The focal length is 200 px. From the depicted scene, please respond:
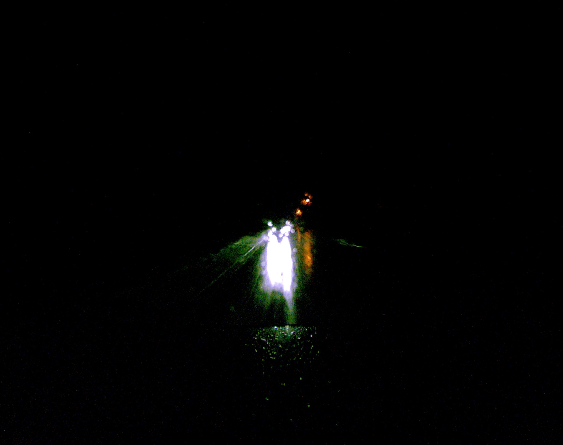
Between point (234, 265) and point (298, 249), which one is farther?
point (298, 249)

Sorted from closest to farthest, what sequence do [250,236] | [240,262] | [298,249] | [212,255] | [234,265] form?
[234,265], [240,262], [212,255], [298,249], [250,236]

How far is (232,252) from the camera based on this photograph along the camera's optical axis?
11018 mm

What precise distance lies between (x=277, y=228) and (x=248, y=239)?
25.8ft

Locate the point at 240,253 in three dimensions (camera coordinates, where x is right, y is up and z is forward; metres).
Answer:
(-2.26, -1.54, 10.63)

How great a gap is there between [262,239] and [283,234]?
28.8 ft

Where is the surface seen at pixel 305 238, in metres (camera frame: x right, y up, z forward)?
(2.36, -1.44, 20.76)

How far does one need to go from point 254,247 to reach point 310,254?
176 inches

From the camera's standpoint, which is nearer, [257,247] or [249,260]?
[249,260]

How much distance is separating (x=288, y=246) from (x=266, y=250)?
2169 mm

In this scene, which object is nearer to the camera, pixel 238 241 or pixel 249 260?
pixel 249 260

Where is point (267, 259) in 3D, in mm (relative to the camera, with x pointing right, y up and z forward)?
(-718, -1631, 9262)

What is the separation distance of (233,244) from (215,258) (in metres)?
4.67

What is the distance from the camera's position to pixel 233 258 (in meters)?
9.31

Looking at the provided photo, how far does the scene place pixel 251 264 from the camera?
8264 mm

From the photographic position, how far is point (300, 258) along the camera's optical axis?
933cm

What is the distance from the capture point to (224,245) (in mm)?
14273

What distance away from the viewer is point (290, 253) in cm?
1091

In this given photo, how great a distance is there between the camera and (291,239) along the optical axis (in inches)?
762

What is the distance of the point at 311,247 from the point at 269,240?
251 inches

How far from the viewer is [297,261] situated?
28.5ft

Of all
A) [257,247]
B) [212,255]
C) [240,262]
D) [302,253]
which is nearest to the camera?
[240,262]

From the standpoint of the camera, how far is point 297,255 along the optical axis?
10.2 metres
